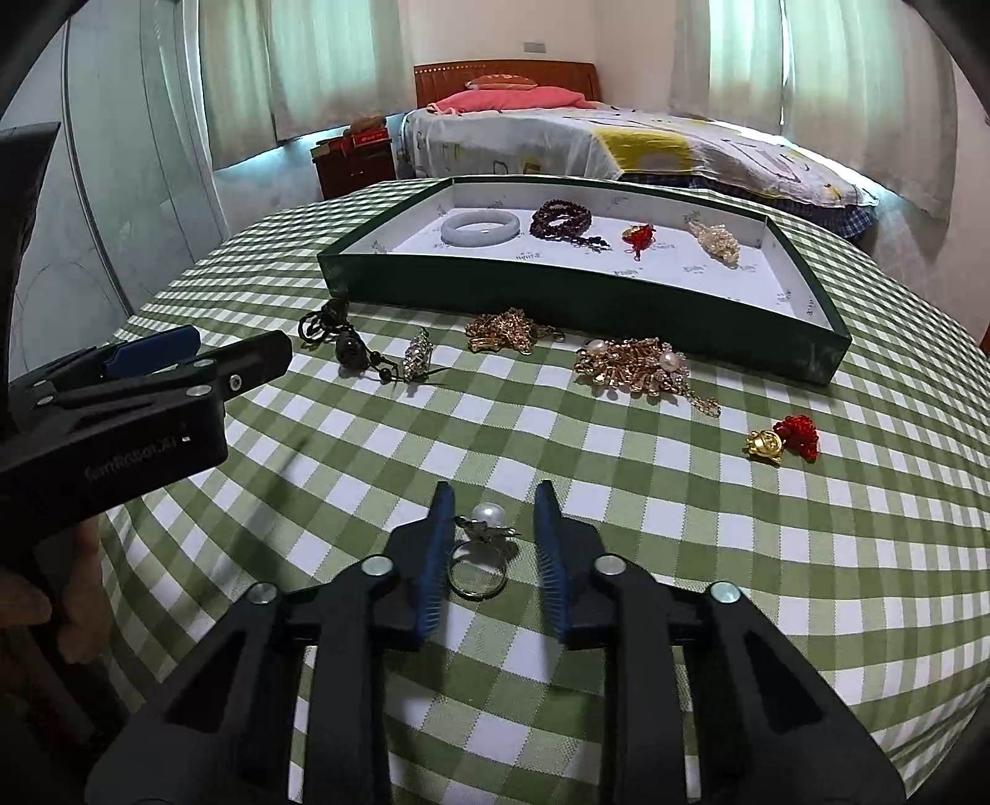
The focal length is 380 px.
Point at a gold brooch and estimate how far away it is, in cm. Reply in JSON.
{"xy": [511, 332], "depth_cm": 19.2}
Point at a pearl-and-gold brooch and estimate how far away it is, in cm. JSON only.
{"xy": [638, 366], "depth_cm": 16.4}
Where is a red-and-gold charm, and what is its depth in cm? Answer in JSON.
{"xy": [789, 438], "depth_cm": 13.1}
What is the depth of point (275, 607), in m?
0.058
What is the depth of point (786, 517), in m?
0.110
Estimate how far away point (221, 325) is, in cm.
25.5
